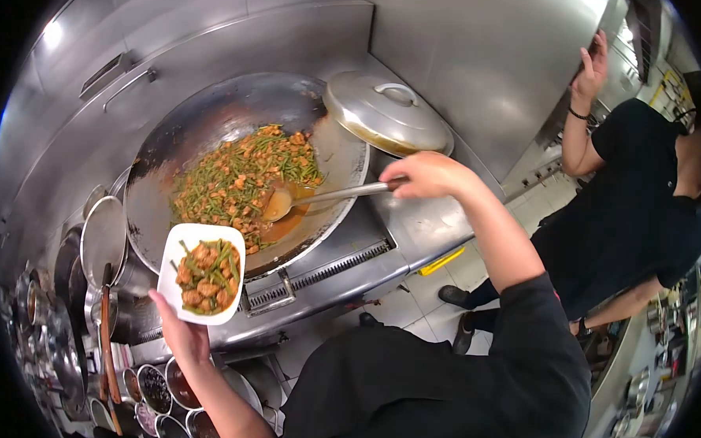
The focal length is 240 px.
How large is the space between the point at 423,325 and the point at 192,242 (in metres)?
1.440

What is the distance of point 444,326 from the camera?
4.511 feet

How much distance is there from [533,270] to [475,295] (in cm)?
131.1

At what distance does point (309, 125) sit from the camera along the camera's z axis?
0.739 metres

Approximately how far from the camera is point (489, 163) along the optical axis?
0.673m

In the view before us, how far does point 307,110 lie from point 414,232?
1.745ft

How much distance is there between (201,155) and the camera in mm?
699

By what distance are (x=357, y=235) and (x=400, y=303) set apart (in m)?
0.861

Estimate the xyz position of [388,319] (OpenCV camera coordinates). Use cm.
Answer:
(23.4, 63.2, 142.2)

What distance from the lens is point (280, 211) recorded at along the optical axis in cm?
61.8

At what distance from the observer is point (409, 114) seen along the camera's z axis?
2.035 feet

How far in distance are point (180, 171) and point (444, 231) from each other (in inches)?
35.88

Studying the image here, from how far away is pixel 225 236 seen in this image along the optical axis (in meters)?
0.344

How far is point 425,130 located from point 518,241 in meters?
0.445

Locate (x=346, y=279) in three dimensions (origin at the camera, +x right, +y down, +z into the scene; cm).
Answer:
(-1.1, 17.7, 68.9)

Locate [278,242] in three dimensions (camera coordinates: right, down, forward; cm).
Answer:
(-17.8, 5.8, 57.9)

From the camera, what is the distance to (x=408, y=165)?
35.3 centimetres

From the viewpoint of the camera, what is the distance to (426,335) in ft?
4.500
